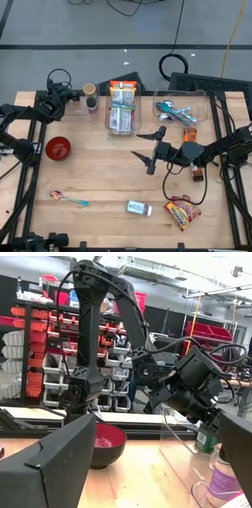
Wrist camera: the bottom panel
How much lateral travel brings the tool tip in line with the purple-labelled bottle seen at column 222, row 481?
[1] right 143 mm [2] left 143 mm
[1] right 143 mm

From the wrist camera's point of view, how high or low is the purple-labelled bottle seen at column 222, row 481 relative to the gripper's aim?
[1] down 244 mm [2] up 244 mm
[1] down 244 mm

What advance is still needed to bring the fingertips level with the purple-labelled bottle seen at column 222, row 481?
[1] 213 mm [2] 143 mm
[1] 213 mm

